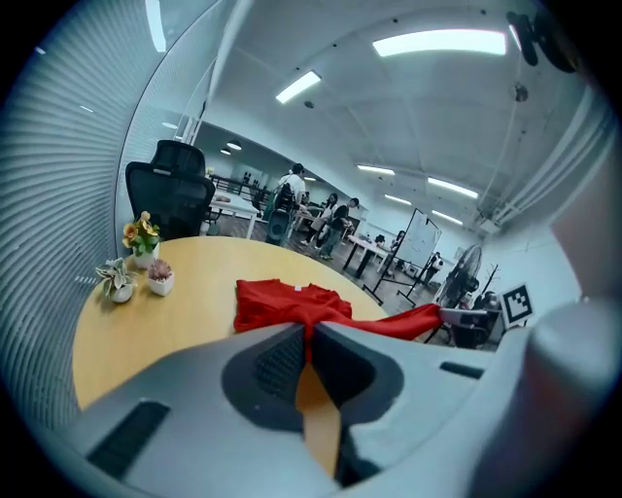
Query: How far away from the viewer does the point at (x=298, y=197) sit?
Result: The point at (x=298, y=197) sits about 2.19 meters away.
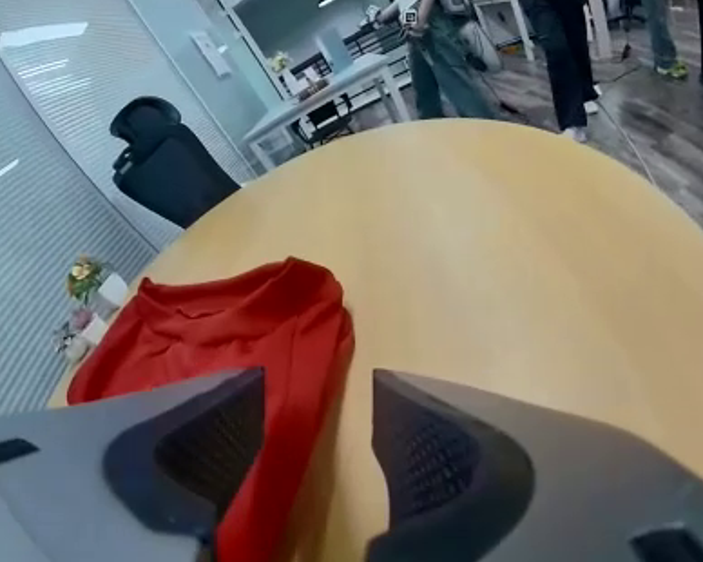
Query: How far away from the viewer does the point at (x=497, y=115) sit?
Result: The point at (x=497, y=115) sits about 1.46 meters away.
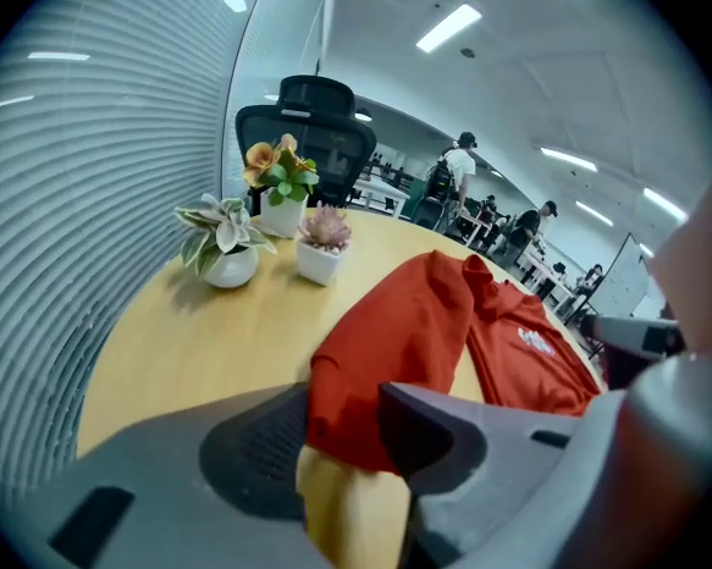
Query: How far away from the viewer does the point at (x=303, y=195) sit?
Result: The point at (x=303, y=195) sits about 0.22 meters away.
